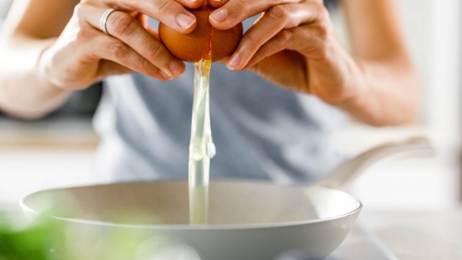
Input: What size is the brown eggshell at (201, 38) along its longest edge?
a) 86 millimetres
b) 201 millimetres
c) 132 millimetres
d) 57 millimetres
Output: d) 57 millimetres
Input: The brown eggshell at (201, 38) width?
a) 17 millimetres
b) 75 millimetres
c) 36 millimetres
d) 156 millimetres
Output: c) 36 millimetres
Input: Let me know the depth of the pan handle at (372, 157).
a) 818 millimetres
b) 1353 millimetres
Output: a) 818 millimetres
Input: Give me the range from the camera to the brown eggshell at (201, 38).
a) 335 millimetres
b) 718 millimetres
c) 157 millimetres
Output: b) 718 millimetres
